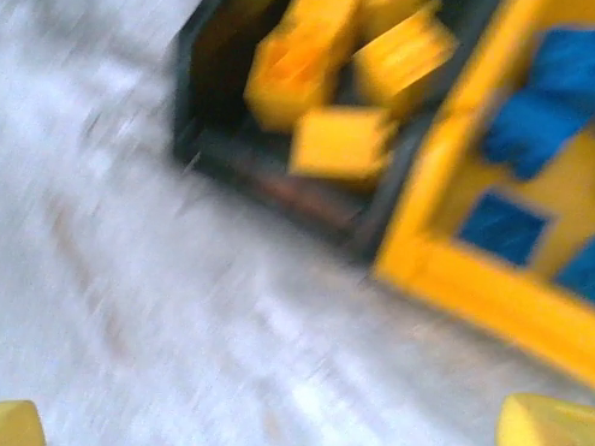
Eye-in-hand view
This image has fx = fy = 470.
Would choosing the blue brick at (501,229) be an error if the request was for whichever of the blue brick at (501,229) and the yellow brick at (339,142) is further right in the image? Return JSON. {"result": "no"}
If objects were handed over in order from the top of the image to the bottom, which of the blue brick at (501,229) or the yellow brick at (339,142) would be handed over last? Return JSON. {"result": "the blue brick"}
With y measured upward from the image's bottom edge, is the y of the yellow brick at (339,142) greater than the y of the blue brick at (501,229)? Return JSON. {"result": "yes"}
If the image is given a quarter turn clockwise, would the blue brick at (501,229) end up above or below the yellow brick at (339,142)? Return JSON. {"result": "below"}
Is the yellow bin at (584,355) more or less of a hazard to an arm working on the right side of the view than to one on the left? Return JSON. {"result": "more"}
Were the photo reflected across its horizontal midline, where would the yellow bin at (584,355) end up, left or right? Return JSON. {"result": "right"}
